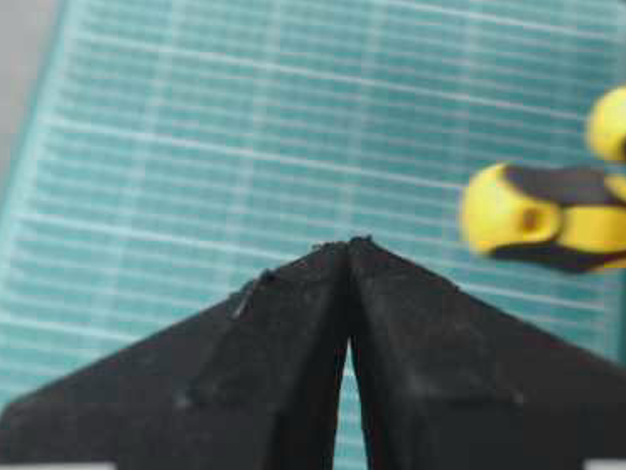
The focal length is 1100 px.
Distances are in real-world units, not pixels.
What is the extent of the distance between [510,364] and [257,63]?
43.5 centimetres

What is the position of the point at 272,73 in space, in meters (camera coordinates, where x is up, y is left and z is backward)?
(0.077, 0.019, -0.519)

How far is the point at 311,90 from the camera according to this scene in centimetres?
51.8

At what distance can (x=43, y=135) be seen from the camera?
1.635 ft

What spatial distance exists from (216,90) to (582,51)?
0.180m

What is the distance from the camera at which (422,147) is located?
0.512 metres

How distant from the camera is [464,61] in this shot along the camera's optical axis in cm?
52.9

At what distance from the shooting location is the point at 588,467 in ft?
0.264

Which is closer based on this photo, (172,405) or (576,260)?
(172,405)

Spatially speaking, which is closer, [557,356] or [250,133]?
[557,356]

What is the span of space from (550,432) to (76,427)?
0.036m

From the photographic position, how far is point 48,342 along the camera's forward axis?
466 mm

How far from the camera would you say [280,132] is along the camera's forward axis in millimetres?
510

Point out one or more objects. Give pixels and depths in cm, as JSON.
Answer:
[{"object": "green mat", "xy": [286, 96], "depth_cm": 51.6}]

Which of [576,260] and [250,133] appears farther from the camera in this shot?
[250,133]

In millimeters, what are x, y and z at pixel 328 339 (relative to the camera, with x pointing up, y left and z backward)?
(-11, -2, -114)

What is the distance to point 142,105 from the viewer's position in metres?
0.509

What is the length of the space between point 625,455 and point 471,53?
1.524ft
